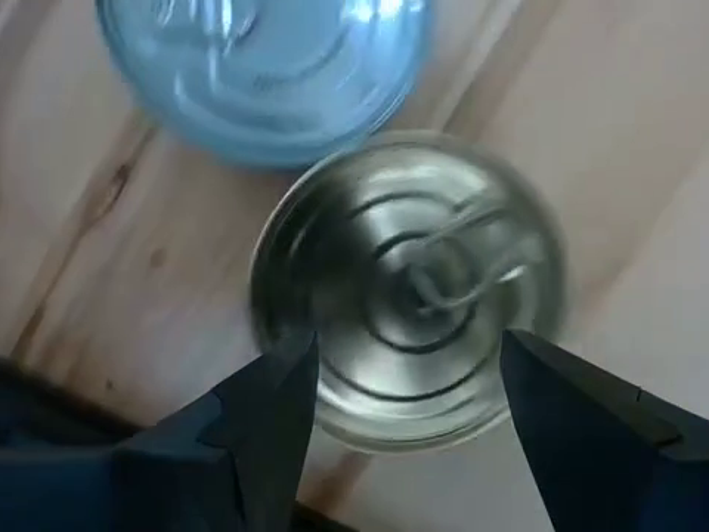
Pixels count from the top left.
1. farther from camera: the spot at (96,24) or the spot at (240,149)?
spot at (96,24)
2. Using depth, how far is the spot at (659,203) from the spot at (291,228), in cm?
13.9
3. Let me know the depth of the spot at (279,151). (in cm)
12.8
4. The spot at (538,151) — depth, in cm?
16.6
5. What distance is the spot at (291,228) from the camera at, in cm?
12.4
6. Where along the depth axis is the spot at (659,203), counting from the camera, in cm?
17.3
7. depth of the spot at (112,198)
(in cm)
15.5
